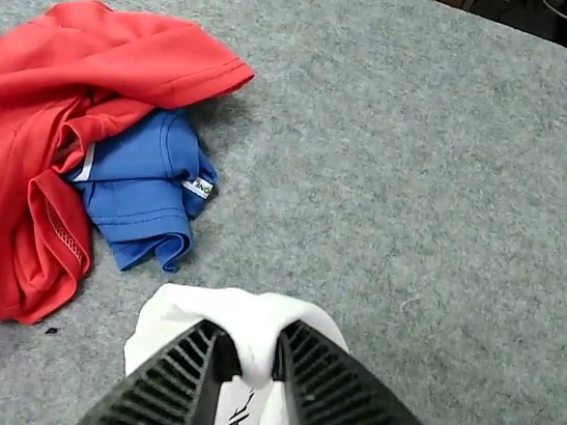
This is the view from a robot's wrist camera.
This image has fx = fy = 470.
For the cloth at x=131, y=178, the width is 88 millimeters.
